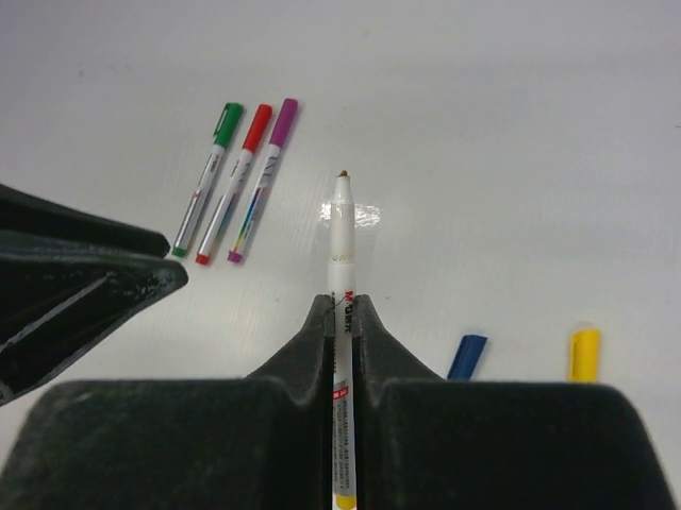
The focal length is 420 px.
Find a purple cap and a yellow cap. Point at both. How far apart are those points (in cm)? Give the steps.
Purple cap: at (289, 106), depth ≈ 34.1 cm
Yellow cap: at (585, 344), depth ≈ 24.3 cm
Offset across the image ≈ 25.7 cm
Depth offset = 34.1 - 24.3 = 9.8 cm
Distance = sqrt(offset across the image^2 + depth offset^2) = sqrt(25.7^2 + 9.8^2) = 27.5 cm
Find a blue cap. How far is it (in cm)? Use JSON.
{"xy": [471, 345], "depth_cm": 26.0}
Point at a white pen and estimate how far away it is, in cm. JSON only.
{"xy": [342, 260], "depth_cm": 14.3}
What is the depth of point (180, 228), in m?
0.344
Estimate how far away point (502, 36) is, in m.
0.310
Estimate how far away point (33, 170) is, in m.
0.420
